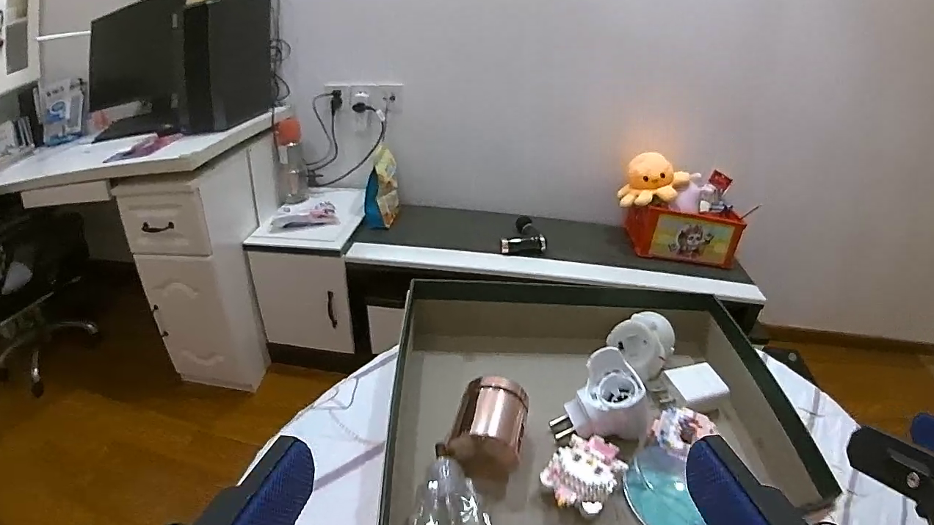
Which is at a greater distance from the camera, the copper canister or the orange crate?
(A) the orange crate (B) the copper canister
A
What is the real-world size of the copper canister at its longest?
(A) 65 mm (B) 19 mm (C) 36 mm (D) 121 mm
A
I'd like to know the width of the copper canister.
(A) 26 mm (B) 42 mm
B
